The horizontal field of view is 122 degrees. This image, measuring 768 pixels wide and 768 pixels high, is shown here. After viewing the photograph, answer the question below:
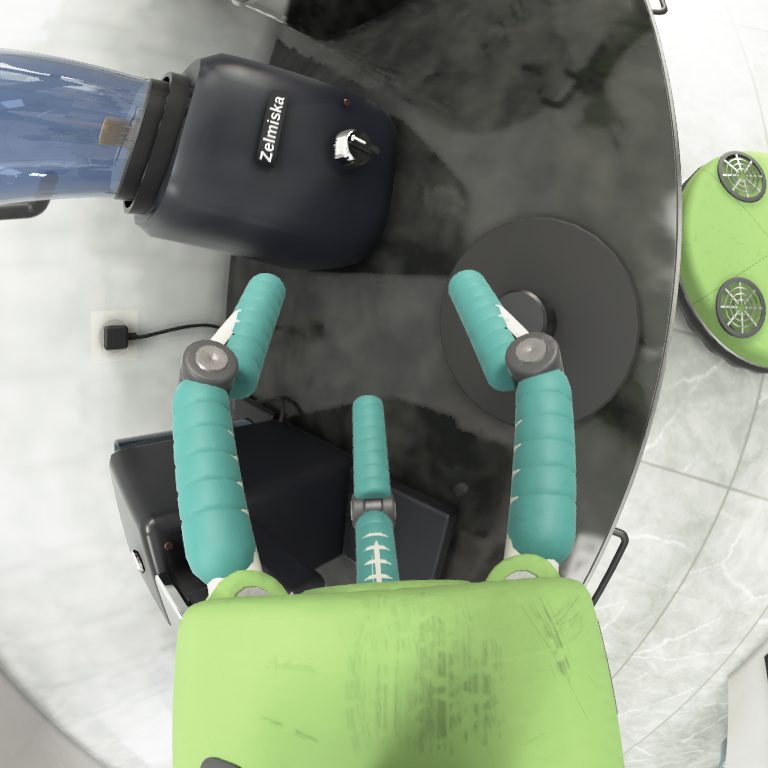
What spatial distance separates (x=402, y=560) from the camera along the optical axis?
1.171 feet

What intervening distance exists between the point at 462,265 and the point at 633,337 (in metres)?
0.14

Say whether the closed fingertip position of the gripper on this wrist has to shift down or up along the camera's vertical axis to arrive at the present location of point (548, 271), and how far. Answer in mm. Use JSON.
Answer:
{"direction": "up", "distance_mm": 68}

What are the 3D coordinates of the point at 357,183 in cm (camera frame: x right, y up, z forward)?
(-2.5, 18.6, 29.9)

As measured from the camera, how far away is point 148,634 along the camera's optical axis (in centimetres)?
54.0

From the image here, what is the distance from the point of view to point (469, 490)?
32.1 centimetres

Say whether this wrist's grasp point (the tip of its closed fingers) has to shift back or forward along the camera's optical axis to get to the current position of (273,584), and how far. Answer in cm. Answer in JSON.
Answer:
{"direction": "back", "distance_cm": 7.7}

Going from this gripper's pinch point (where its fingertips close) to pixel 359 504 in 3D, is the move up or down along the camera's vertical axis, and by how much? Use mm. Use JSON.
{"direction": "down", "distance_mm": 58}

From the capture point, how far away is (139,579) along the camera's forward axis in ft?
1.72

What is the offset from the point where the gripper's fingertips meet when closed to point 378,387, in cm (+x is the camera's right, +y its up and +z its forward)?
(0.0, -1.7, 24.9)

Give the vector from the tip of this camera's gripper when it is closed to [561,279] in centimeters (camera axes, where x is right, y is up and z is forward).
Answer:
(13.2, 6.1, 9.9)

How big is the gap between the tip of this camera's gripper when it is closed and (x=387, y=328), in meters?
0.24

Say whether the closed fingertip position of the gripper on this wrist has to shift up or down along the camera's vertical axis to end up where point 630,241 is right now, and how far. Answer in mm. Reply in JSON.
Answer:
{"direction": "up", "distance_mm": 92}

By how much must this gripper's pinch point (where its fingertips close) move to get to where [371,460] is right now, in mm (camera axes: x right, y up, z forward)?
(1, -43, 6)

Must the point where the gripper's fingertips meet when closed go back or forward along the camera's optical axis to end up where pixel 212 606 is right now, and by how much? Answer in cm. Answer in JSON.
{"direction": "back", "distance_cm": 9.1}

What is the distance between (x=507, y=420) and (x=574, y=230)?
0.15 m

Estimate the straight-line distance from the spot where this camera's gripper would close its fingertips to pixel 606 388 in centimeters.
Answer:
18.2

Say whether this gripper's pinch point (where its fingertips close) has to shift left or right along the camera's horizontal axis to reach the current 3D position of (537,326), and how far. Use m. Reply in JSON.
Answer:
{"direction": "right", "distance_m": 0.102}

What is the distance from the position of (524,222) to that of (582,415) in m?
0.15

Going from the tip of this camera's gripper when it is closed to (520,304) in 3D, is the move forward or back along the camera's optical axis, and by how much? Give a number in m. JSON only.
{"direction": "forward", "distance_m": 0.087}
